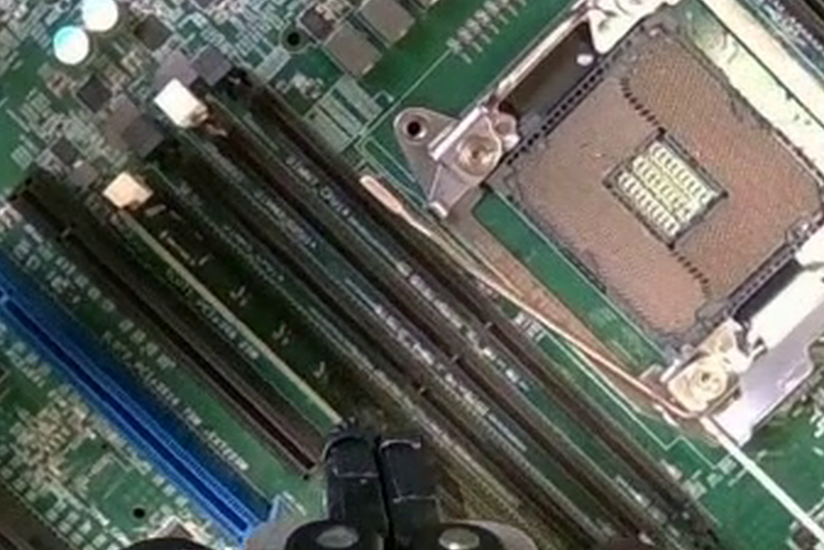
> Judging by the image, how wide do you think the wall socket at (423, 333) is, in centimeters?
no wall socket visible
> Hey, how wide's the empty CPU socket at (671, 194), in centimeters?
5.8 cm
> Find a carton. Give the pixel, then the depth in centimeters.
carton not found
